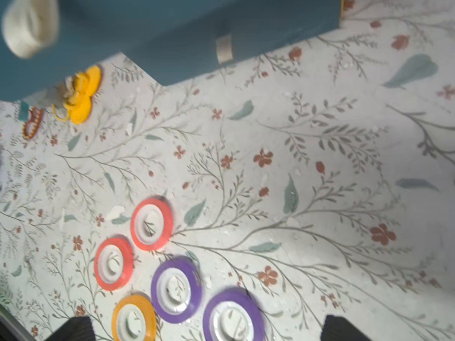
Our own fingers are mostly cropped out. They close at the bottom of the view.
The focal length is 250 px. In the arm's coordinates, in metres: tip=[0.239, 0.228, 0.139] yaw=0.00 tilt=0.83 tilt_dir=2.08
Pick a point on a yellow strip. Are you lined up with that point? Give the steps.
Yellow strip: at (139, 300)
Going straight down, the gripper lands at: (283, 292)
Offset right in the picture ~ -0.148 m
Offset up in the picture ~ -0.017 m
Picture right, in the arm's axes = (cos(yaw), sin(yaw)) = (cos(0.00), sin(0.00)) = (1.000, 0.000)
Picture up, in the arm's axes = (-sin(yaw), cos(yaw)) = (0.000, 1.000)
Move = offset right * picture right + offset up * picture up = -0.148 * (1.000, 0.000) + (-0.017) * (0.000, 1.000) = (-0.148, -0.017) m
Goal = tip + move = (0.239, 0.228) + (-0.148, -0.017) = (0.091, 0.211) m
Distance to move = sqrt((-0.148)**2 + (-0.017)**2) = 0.149 m
Lined up (within 0.02 m)? 0.149 >= 0.02, so no
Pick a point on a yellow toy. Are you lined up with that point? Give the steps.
Yellow toy: at (87, 81)
Going straight down, the gripper lands at: (283, 292)
Offset right in the picture ~ -0.259 m
Offset up in the picture ~ 0.256 m
Picture right, in the arm's axes = (cos(yaw), sin(yaw)) = (cos(0.00), sin(0.00)) = (1.000, 0.000)
Picture up, in the arm's axes = (-sin(yaw), cos(yaw)) = (0.000, 1.000)
Move = offset right * picture right + offset up * picture up = -0.259 * (1.000, 0.000) + 0.256 * (0.000, 1.000) = (-0.259, 0.256) m
Goal = tip + move = (0.239, 0.228) + (-0.259, 0.256) = (-0.020, 0.484) m
Distance to move = sqrt((-0.259)**2 + 0.256**2) = 0.364 m
Lined up (within 0.02 m)? 0.364 >= 0.02, so no
